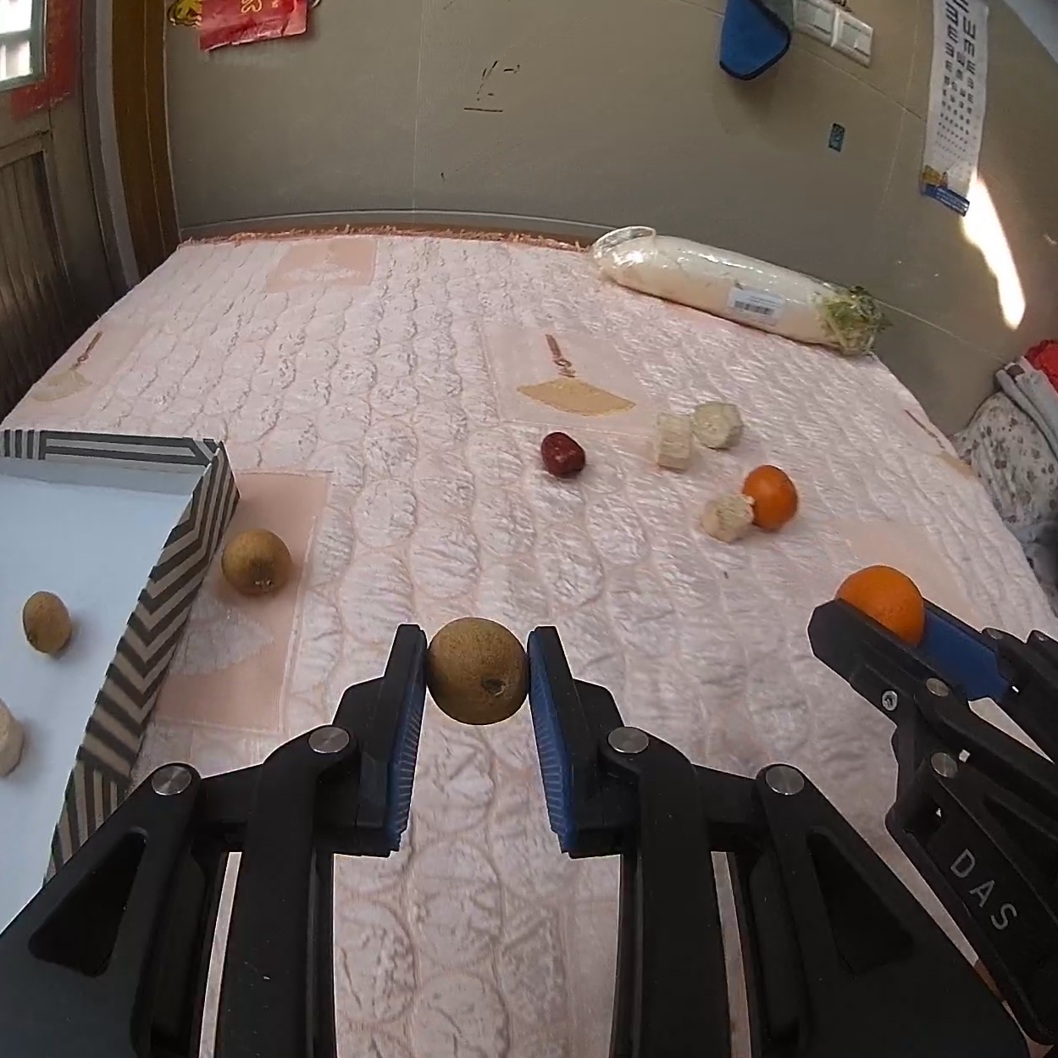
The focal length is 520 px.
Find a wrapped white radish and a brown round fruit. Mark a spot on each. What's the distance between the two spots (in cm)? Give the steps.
Wrapped white radish: at (734, 292), depth: about 41.6 cm
Brown round fruit: at (478, 671), depth: about 10.9 cm
Difference across the image: about 34.9 cm
Depth difference = 41.6 - 10.9 = 30.7 cm
Straight-line distance = sqrt(difference across the image^2 + depth difference^2) = sqrt(34.9^2 + 30.7^2) = 46.5 cm
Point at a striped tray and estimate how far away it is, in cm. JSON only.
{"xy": [174, 559], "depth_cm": 17.5}
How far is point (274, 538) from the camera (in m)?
0.199
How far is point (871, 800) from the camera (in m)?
0.149
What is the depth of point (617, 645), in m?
0.202
